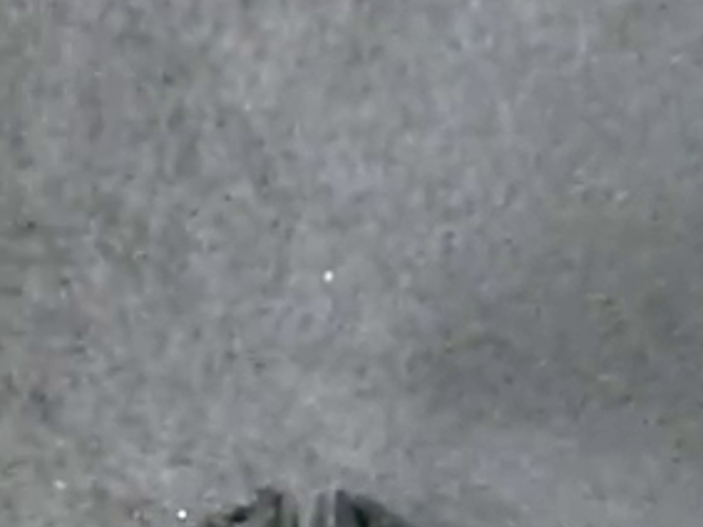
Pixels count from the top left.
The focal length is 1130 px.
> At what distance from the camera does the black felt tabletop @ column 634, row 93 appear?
12.2 cm or so.
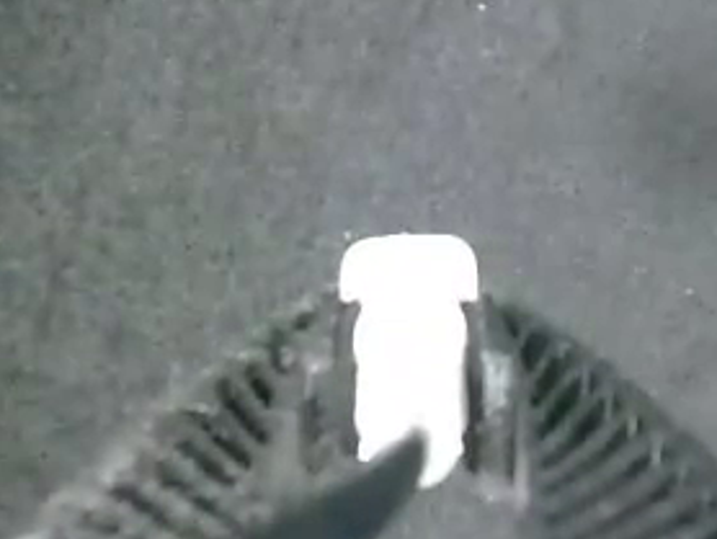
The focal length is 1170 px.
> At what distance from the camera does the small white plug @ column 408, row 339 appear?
12.4 cm or so.
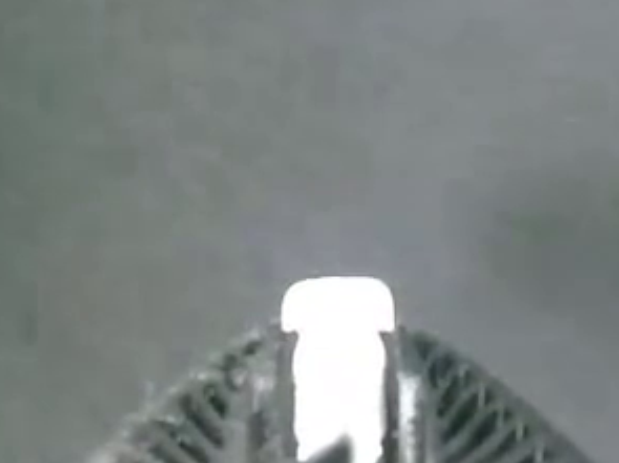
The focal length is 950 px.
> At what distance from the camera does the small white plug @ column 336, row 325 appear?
12.7 cm or so.
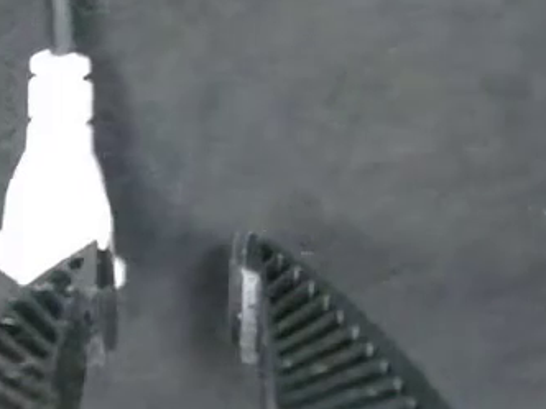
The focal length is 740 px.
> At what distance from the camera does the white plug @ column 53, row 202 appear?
12.4 cm or so.
